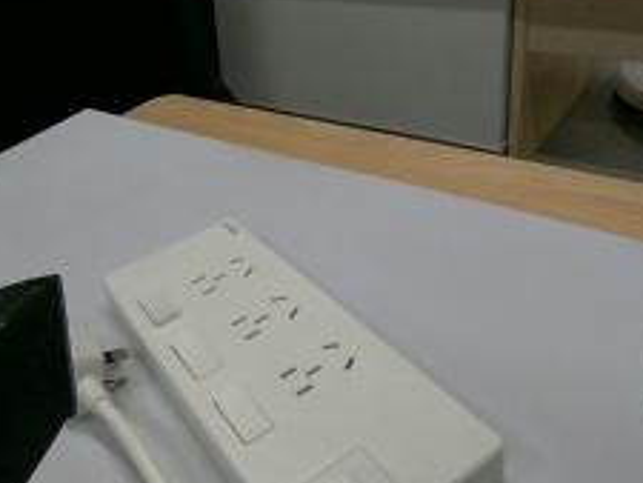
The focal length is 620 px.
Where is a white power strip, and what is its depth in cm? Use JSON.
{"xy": [347, 447], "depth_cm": 23.2}
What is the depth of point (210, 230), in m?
0.366
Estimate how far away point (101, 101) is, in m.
1.315
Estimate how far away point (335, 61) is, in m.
1.628
